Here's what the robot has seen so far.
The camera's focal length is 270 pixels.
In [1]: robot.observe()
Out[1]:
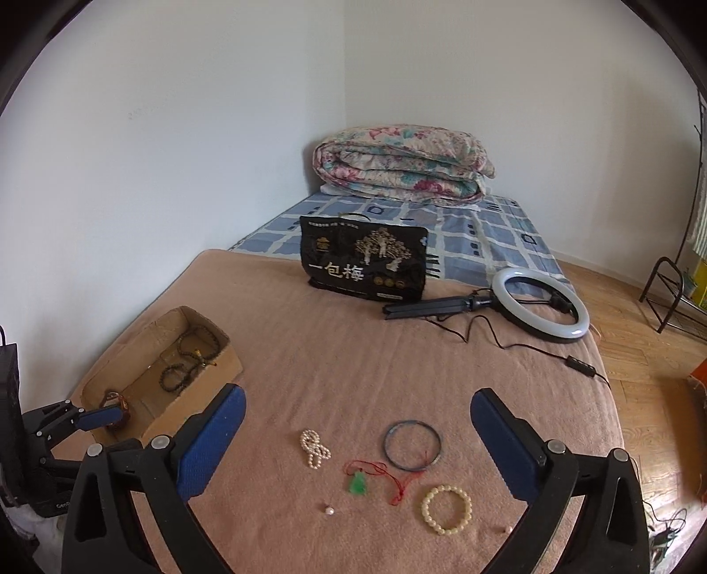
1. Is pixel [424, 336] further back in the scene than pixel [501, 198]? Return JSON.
{"estimate": false}
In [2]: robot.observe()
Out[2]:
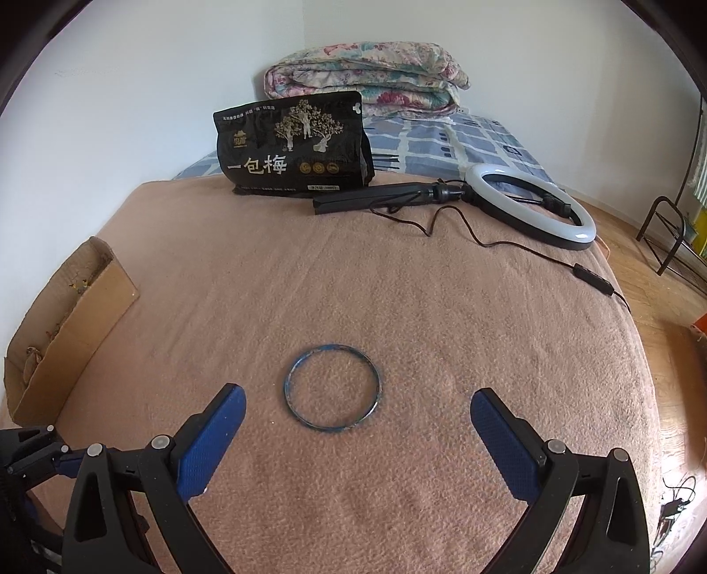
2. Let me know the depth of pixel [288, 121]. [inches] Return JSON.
{"estimate_in": 11.4}
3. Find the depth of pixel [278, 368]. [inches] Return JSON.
{"estimate_in": 8.0}
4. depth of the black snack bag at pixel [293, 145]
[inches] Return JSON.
{"estimate_in": 12.5}
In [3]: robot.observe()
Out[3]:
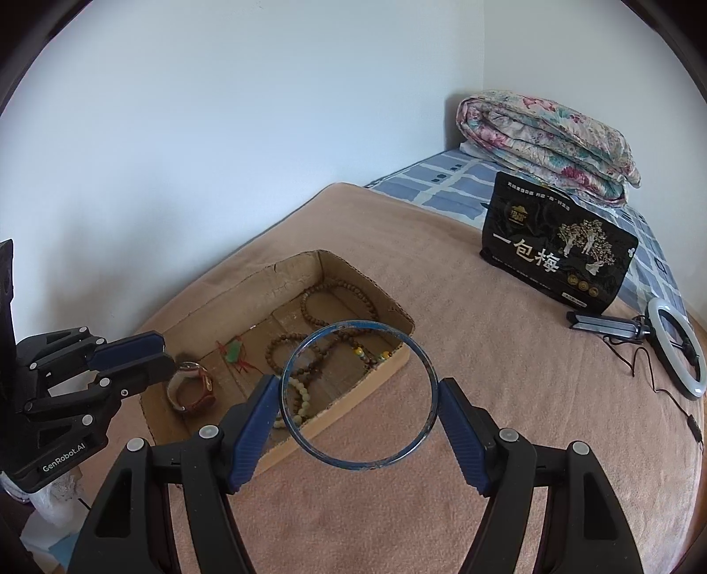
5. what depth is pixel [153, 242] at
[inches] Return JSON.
{"estimate_in": 12.5}
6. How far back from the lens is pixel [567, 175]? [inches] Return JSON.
{"estimate_in": 26.0}
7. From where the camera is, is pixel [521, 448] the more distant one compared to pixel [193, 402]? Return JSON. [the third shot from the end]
{"estimate": false}
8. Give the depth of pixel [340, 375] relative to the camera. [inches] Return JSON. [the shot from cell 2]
{"estimate_in": 7.7}
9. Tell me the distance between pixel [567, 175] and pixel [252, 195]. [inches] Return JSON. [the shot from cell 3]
{"estimate_in": 39.6}
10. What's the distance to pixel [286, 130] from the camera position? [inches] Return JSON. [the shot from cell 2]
{"estimate_in": 11.9}
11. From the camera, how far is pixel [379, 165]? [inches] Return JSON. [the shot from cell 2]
{"estimate_in": 18.8}
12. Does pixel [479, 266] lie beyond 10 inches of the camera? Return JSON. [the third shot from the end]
{"estimate": true}
